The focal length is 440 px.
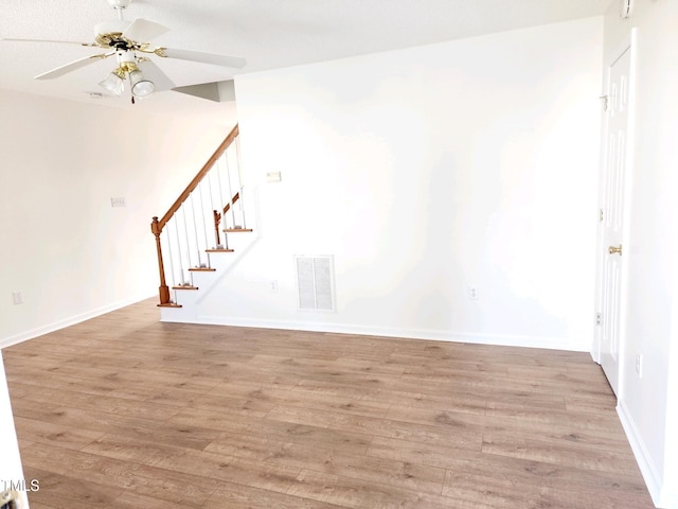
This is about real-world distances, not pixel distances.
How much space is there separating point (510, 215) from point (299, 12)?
2187mm

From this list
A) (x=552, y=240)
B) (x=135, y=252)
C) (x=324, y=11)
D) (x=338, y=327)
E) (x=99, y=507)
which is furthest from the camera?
(x=135, y=252)

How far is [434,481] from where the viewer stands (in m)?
2.07

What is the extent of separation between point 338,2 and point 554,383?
9.30 ft

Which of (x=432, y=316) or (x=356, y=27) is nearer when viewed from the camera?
(x=356, y=27)

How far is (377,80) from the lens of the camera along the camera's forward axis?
381cm

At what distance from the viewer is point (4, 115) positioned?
431 cm

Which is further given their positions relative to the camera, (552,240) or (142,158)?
(142,158)

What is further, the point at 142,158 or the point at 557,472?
the point at 142,158

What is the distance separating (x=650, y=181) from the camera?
210 centimetres

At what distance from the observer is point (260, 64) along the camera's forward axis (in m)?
3.96

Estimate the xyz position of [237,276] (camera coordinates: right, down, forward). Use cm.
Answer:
(-106, 23, 463)

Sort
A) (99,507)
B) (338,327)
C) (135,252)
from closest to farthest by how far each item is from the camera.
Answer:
(99,507), (338,327), (135,252)

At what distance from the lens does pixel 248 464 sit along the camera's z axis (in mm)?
2271

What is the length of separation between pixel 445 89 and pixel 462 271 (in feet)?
4.97

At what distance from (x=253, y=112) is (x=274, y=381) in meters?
2.56

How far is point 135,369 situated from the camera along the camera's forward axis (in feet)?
11.9

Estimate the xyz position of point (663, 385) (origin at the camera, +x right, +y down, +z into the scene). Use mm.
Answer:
(1353, 545, 1848)

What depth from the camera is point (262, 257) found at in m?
4.50

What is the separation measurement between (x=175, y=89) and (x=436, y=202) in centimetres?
314

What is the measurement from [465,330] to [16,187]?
454 centimetres

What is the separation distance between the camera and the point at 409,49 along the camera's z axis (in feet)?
12.0

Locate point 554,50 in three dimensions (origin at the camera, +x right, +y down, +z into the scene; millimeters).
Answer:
(1602, -1515, 3295)
